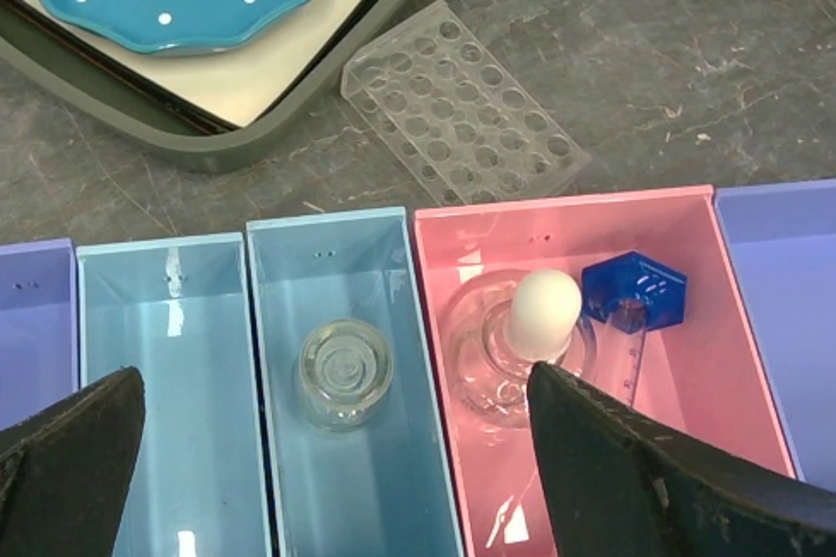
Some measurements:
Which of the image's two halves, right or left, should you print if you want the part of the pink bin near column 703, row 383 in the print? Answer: Right
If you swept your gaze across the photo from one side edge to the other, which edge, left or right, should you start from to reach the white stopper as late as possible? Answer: Left
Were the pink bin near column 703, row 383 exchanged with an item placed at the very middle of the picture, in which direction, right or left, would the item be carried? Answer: Right
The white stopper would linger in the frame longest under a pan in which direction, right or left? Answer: Right
